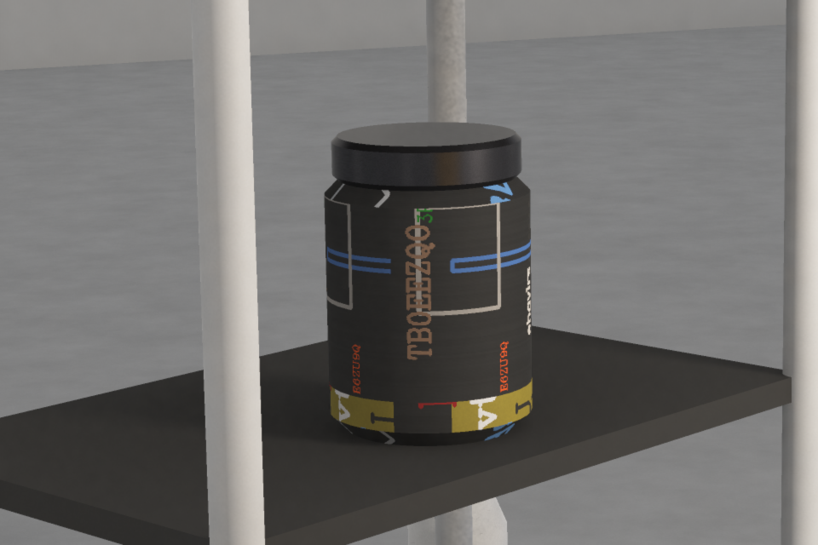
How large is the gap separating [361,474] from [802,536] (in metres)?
0.213

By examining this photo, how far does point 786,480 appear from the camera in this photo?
944 mm

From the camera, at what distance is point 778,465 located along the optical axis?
149.2cm

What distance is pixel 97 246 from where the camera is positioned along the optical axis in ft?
7.410

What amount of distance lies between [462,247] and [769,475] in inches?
26.86

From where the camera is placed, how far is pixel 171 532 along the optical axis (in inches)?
29.80

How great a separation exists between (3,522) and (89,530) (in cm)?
63.5

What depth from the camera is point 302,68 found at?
3.681 m

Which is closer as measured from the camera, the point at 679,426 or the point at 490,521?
the point at 679,426

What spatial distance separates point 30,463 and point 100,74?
2.860 metres

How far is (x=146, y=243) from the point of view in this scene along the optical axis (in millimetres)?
2267

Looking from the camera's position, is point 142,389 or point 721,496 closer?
point 142,389

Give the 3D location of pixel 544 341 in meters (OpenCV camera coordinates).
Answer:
(0.054, 0.028, 1.002)

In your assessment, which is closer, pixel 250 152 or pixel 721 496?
pixel 250 152

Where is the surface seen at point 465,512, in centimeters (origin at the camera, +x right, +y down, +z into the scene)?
(2.4, 10.3, 107.4)

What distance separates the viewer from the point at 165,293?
6.695 feet

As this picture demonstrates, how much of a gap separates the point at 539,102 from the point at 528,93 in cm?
10.4

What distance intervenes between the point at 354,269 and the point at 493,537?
0.297 m

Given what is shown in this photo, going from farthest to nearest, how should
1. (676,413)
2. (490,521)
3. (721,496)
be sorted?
1. (721,496)
2. (490,521)
3. (676,413)

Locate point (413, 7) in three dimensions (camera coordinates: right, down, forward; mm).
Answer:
(7, -420, 3962)

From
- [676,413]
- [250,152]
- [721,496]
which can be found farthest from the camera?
[721,496]

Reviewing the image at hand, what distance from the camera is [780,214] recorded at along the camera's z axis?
236.1 cm

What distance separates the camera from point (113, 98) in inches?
132.36
